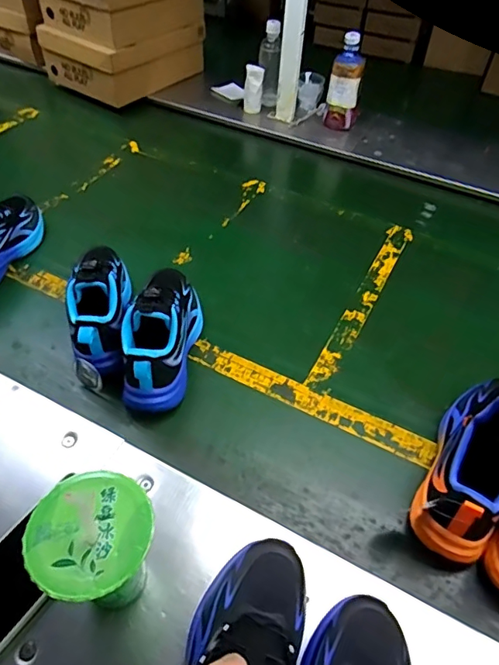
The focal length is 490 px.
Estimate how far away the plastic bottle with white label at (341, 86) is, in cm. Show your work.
Opposite edges: (354, 30), (336, 130)
Real size ≈ 22.2 cm
Apparent size = √((354 − 336)² + (130 − 30)²) = 102 px
Depth = focal length × real size / apparent size = 490 × 22.2 / 102 = 106.6 cm
